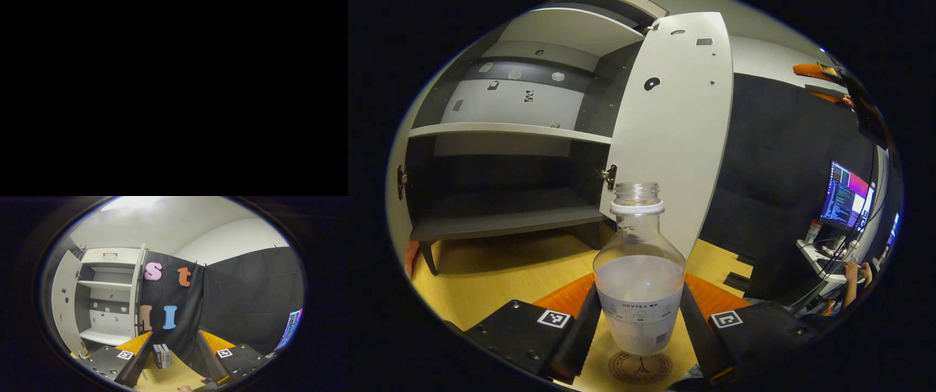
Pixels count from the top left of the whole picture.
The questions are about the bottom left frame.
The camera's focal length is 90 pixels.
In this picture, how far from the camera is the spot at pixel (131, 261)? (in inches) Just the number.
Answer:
18.7
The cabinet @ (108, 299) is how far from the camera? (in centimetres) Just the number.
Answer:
64.8
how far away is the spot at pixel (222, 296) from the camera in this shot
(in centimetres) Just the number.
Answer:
84.7
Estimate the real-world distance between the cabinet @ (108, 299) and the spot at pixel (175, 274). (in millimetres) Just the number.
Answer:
775
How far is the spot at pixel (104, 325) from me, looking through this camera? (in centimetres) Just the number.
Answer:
59.8
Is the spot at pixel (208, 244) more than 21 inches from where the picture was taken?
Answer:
Yep.
